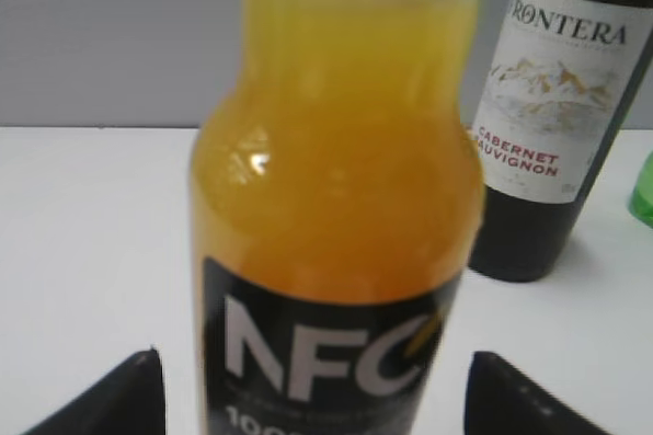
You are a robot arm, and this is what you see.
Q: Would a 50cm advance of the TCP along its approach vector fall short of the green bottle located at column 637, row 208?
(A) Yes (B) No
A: (B)
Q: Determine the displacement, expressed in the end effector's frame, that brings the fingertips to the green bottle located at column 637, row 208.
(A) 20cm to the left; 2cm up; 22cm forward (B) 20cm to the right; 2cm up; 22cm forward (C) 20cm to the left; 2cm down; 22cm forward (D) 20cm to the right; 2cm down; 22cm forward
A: (D)
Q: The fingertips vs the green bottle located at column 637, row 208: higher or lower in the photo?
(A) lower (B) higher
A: (A)
